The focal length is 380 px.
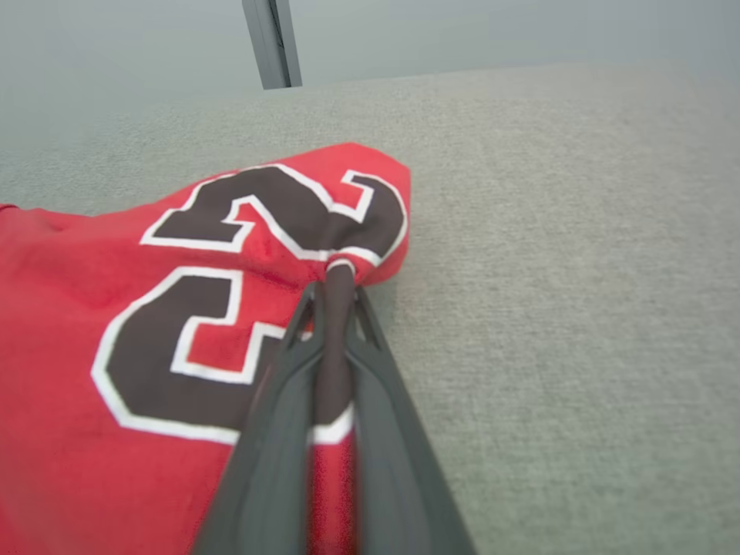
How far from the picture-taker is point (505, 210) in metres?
0.17

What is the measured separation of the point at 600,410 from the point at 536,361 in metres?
0.02

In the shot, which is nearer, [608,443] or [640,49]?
[608,443]

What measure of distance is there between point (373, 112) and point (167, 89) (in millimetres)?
489

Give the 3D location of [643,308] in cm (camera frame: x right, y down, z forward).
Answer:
(9.6, 1.1, 13.9)

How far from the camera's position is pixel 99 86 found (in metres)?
0.56

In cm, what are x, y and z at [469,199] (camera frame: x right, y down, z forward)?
(4.6, -3.7, 18.0)

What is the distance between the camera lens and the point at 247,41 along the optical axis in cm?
51.9

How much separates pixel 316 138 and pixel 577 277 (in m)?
0.16

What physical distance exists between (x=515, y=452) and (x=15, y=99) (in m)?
0.86

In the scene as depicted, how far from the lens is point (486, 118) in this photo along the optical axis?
23.6 centimetres

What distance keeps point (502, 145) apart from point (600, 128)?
0.06m

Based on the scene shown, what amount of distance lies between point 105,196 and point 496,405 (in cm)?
21.5

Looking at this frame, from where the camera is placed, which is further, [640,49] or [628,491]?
[640,49]

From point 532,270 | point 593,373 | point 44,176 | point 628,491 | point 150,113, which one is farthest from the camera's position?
point 150,113

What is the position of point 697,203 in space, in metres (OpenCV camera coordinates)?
(0.148, -0.034, 0.177)

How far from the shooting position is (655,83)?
0.880 ft

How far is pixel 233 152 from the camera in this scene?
0.22 metres

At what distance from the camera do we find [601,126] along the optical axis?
22.5 cm

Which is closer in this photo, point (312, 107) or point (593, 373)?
point (593, 373)

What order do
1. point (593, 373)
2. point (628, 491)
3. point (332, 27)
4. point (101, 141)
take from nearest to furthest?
point (628, 491)
point (593, 373)
point (101, 141)
point (332, 27)

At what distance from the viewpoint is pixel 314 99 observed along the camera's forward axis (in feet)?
0.89

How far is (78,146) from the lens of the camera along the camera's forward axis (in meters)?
0.24
